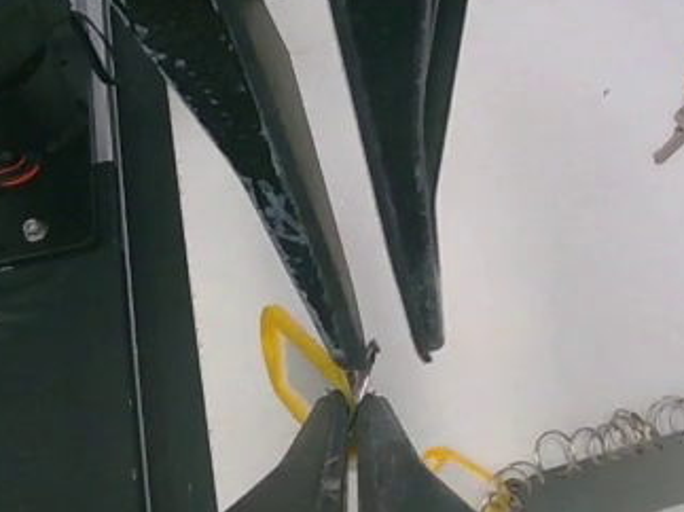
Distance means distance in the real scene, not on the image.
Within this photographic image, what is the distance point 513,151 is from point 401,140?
390mm

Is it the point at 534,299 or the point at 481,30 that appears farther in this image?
the point at 481,30

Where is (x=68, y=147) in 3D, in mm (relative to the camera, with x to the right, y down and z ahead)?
(-167, -66, 516)

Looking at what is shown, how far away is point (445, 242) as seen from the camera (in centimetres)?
47.0

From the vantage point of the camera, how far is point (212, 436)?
0.418m

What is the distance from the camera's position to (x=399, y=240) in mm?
133

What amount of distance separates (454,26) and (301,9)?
44.2 centimetres

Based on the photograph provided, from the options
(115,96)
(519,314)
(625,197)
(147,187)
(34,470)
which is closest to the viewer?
(34,470)

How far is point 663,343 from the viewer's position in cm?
42.5

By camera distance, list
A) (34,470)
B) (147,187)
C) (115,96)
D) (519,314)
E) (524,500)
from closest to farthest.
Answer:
(524,500), (34,470), (519,314), (147,187), (115,96)

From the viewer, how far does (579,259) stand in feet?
1.498

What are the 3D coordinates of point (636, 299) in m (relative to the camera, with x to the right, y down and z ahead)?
(0.159, 0.024, 0.440)

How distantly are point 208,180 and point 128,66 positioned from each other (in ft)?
0.396

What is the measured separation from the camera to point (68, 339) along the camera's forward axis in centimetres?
45.0

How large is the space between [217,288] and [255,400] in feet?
0.241

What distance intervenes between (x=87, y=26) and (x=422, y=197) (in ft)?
1.616

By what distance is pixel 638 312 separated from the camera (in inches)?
17.17

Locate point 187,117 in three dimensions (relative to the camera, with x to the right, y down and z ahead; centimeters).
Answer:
(-9.8, -8.7, 53.6)

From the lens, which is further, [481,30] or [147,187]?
[481,30]

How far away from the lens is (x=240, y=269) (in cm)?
47.2

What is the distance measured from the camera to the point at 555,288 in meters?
0.448

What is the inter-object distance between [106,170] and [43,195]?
0.133 ft

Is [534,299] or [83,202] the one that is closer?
[534,299]
